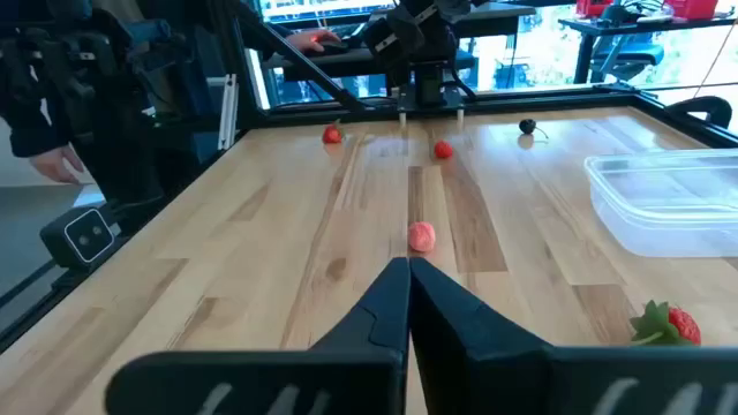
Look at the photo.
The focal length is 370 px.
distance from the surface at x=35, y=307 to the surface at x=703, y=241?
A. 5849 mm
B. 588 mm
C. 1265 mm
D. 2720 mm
B

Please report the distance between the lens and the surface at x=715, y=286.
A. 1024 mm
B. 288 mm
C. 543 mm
B

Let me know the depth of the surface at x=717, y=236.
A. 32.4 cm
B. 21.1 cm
A

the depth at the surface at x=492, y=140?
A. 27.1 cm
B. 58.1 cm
B

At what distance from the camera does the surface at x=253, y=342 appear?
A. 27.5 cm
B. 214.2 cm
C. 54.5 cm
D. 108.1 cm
A

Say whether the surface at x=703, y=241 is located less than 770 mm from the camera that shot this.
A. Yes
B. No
A

